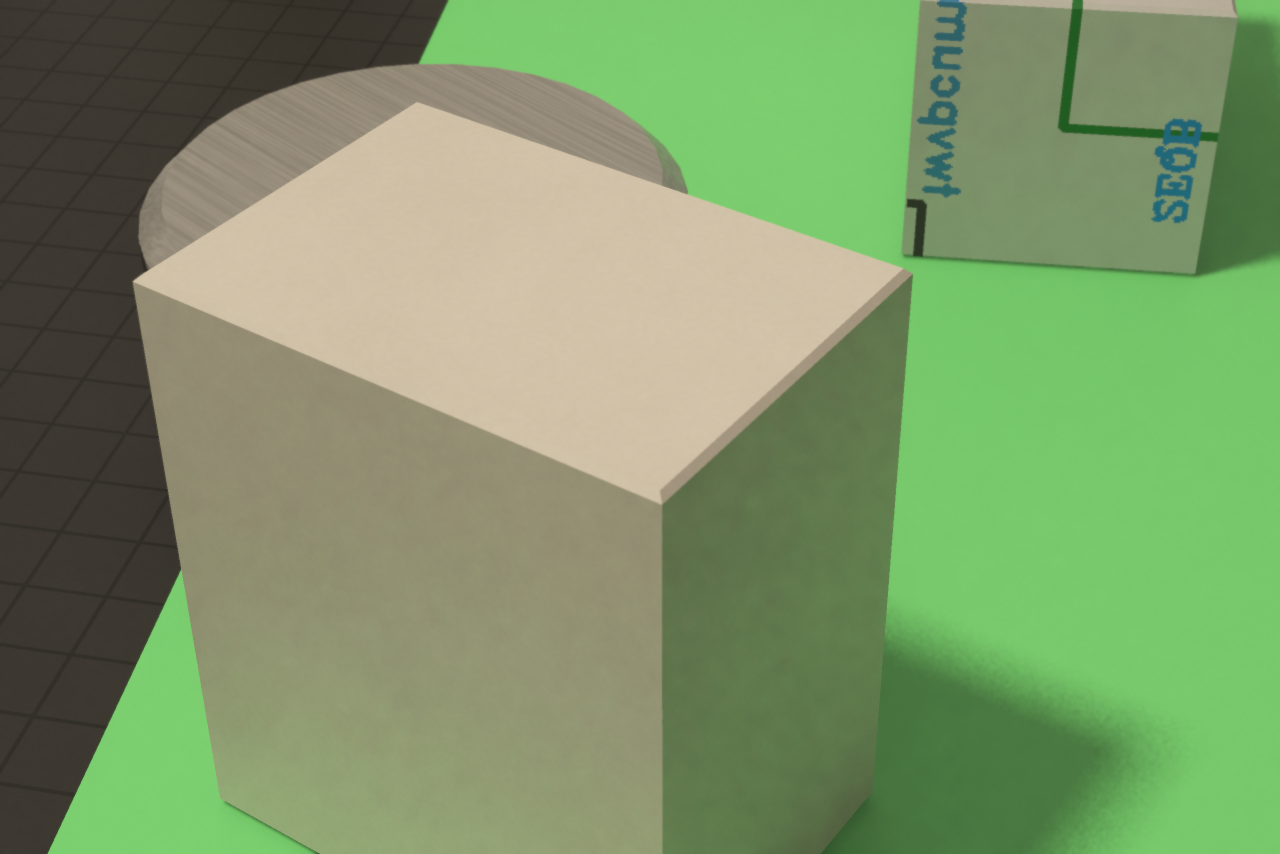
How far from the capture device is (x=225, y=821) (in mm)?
283

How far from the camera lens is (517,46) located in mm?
456

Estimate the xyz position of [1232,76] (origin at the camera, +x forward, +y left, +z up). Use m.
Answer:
(0.443, -0.118, 0.070)

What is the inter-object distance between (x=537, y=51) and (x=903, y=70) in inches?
2.93

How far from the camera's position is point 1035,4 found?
1.176 feet

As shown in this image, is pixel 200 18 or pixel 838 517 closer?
pixel 838 517

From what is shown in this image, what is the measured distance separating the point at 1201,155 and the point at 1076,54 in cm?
2.8

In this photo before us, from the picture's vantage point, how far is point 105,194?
0.41 metres

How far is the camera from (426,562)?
233 millimetres

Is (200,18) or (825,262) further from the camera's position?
(200,18)

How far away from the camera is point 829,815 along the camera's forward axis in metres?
0.28

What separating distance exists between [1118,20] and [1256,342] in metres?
0.06

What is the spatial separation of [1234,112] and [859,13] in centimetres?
8.2

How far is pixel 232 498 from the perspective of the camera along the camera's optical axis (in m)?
0.25

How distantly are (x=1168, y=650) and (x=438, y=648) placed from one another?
117mm

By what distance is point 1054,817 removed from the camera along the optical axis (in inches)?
11.13

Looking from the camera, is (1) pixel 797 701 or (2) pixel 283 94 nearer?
(1) pixel 797 701

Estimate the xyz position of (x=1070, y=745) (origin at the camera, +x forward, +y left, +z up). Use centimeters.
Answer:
(29.3, -5.7, -4.2)

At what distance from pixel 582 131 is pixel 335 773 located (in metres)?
0.13

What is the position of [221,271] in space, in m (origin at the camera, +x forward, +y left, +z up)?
(0.239, 0.045, 0.017)

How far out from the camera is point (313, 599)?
9.81 inches

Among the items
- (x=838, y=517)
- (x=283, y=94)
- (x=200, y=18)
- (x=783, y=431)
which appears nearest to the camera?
(x=783, y=431)

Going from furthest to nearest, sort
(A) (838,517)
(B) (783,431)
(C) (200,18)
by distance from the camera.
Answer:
(C) (200,18) > (A) (838,517) > (B) (783,431)
